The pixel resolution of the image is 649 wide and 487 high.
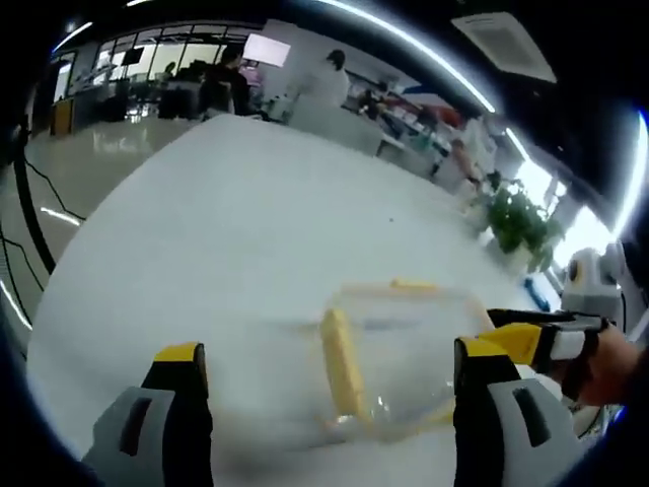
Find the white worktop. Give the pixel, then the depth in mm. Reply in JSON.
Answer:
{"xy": [223, 232], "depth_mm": 228}

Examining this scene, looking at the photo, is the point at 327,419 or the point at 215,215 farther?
the point at 215,215

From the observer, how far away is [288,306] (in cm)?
19.2

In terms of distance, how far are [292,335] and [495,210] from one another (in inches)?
31.16

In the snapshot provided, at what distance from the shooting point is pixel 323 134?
857 millimetres

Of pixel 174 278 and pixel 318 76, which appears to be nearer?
pixel 174 278

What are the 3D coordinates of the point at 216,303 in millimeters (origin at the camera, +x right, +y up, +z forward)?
(-99, -52, 163)

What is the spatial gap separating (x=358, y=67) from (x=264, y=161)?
15.265 feet

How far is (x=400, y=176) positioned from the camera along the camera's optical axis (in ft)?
2.810

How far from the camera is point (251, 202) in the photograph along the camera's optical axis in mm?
294

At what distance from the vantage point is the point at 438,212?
66.9cm

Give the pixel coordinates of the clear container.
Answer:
[401,360]

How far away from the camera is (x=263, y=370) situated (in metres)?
0.137

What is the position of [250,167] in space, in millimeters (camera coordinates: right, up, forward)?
(-154, 146, 378)

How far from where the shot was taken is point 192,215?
227 millimetres

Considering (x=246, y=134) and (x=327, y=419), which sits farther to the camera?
(x=246, y=134)

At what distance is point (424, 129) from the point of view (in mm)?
4078

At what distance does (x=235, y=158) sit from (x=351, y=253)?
0.306 m

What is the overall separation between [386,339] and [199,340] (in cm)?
17.5
